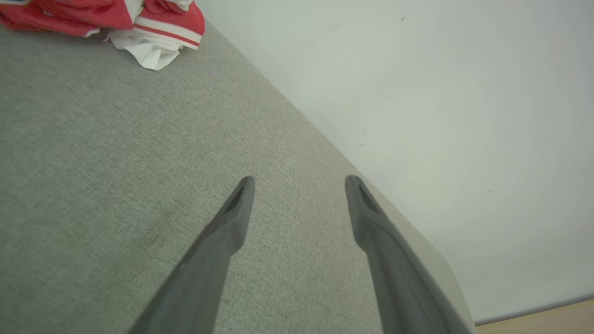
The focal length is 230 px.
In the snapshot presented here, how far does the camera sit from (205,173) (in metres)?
0.189

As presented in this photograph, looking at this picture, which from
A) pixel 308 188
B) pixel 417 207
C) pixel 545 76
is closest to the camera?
pixel 308 188

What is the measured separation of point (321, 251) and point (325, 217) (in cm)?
4.7

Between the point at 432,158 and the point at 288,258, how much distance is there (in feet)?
1.933

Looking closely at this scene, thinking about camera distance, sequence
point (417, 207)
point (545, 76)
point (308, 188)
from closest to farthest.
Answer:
point (308, 188) → point (545, 76) → point (417, 207)

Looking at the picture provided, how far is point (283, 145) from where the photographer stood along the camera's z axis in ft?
0.971

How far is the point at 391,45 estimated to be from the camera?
19.21 inches

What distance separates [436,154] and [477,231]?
1.228 ft

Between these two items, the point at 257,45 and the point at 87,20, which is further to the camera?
the point at 257,45

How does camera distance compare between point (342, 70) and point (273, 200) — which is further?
point (342, 70)

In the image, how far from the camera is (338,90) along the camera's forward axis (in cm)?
55.4

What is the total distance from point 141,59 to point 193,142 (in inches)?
3.46

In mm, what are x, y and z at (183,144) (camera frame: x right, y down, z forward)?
(-96, -28, 188)

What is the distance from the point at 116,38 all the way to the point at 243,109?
0.432 feet

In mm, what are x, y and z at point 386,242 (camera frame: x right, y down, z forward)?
(28, 21, 73)

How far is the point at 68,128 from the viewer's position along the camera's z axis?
0.444ft

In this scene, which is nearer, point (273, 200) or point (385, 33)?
point (273, 200)

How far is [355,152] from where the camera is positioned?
0.646m

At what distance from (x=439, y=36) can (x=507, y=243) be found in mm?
771

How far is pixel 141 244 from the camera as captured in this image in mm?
135

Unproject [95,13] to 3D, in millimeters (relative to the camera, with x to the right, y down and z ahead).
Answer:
(-146, -119, 152)

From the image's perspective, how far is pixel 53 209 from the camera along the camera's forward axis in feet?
0.375

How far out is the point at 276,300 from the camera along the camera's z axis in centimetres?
17.9
